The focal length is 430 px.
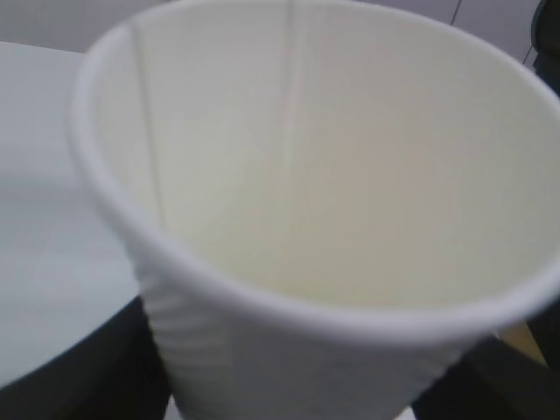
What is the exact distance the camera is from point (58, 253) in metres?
0.243

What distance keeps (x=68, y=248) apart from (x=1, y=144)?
0.406 feet

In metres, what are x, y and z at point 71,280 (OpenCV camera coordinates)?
(-0.111, 0.045, 0.230)

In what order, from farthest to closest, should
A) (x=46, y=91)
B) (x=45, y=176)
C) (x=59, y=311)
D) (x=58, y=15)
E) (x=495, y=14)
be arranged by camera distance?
(x=495, y=14), (x=58, y=15), (x=46, y=91), (x=45, y=176), (x=59, y=311)

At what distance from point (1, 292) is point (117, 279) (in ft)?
0.176

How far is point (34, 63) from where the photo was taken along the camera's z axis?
16.95 inches

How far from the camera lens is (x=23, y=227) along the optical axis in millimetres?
254

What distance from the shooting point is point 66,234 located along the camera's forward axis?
0.256 metres

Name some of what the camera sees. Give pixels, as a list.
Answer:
- cup (332, 220)

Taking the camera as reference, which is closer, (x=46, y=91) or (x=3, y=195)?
(x=3, y=195)

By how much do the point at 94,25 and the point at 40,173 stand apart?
36.7 cm

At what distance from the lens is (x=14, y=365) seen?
187 millimetres

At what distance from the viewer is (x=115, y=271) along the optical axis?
0.240 m

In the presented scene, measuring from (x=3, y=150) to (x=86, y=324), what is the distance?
6.67 inches

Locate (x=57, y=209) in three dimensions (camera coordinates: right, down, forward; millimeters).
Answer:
(-139, 9, 272)

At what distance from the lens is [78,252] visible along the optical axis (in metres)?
0.246

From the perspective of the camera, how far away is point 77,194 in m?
0.287

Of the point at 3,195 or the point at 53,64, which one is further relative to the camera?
the point at 53,64
